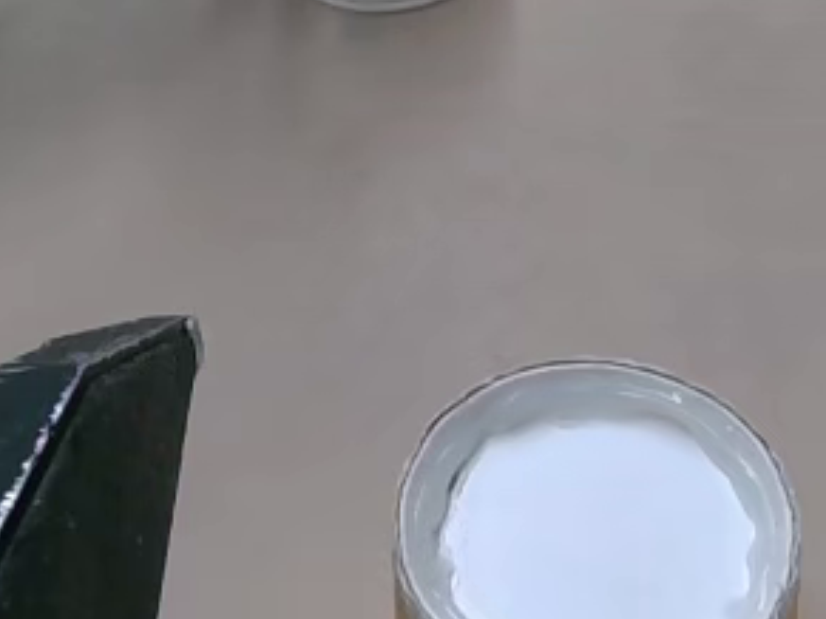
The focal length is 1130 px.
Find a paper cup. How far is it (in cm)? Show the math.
Position in the image: (597, 521)
Opposite edges: (398, 604), (796, 604)
Apparent size = 796 - 398 = 398 px
Physical size ≈ 4.9 cm
Distance from the camera = focal length * physical size / apparent size = 1130 * 4.9 / 398 = 13.9 cm
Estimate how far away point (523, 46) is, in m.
0.36
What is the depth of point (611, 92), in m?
0.34
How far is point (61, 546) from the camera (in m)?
0.07
